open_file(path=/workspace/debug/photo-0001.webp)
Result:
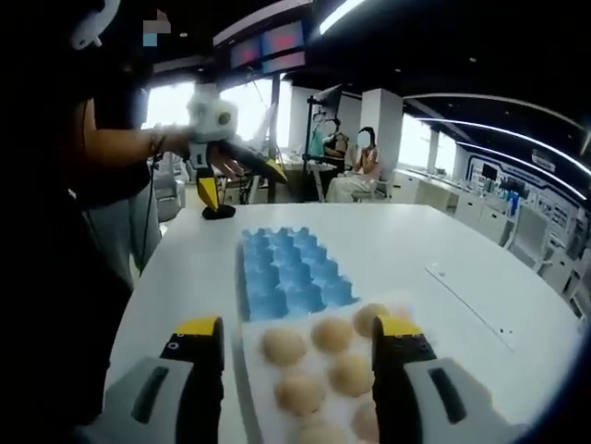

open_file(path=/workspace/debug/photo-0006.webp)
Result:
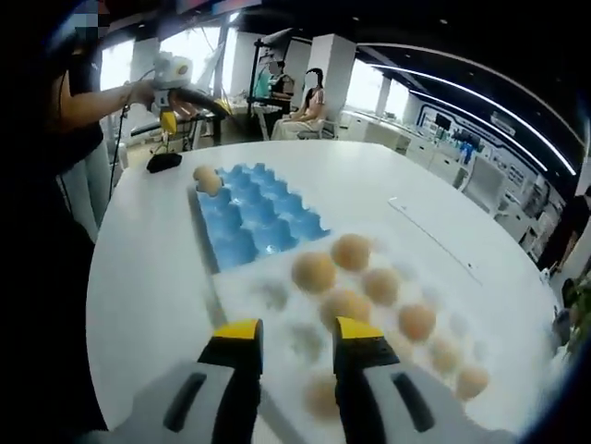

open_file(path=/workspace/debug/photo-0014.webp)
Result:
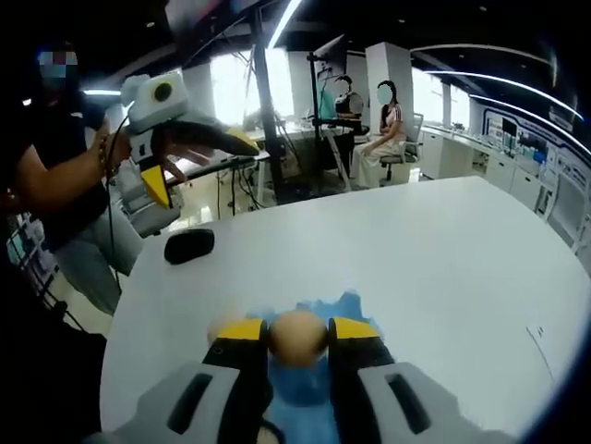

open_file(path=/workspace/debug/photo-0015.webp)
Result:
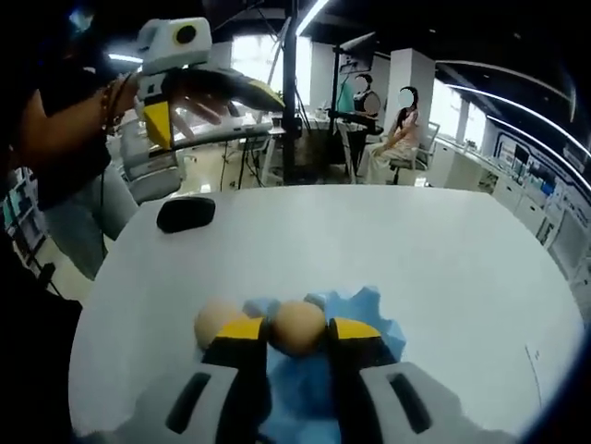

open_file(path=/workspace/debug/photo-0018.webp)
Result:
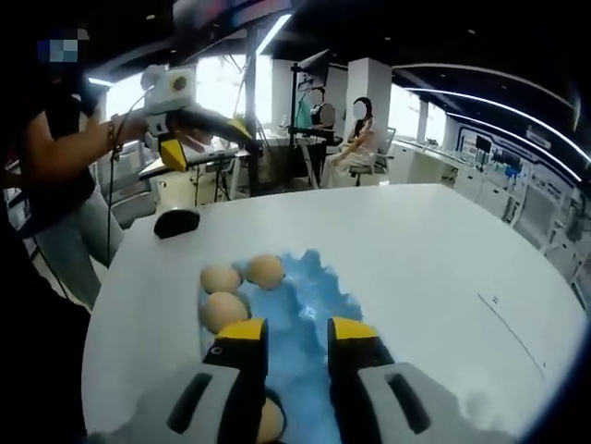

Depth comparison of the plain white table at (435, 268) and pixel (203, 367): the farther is the plain white table at (435, 268).
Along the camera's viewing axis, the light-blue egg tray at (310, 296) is 194 mm out.
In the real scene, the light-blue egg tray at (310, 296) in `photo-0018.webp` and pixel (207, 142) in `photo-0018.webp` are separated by 264 mm, point to point.
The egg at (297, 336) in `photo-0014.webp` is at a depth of 95 mm.
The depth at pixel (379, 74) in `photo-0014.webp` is 2754 mm.
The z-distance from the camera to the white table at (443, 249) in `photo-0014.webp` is 248 mm.
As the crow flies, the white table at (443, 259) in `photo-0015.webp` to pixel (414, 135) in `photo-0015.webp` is 1787 mm.
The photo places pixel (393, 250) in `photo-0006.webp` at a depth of 232 mm.
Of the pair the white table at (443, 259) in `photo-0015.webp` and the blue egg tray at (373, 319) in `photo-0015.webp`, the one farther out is the white table.
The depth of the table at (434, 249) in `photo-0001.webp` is 442 mm.
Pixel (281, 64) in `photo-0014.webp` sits 2996 mm from the camera.
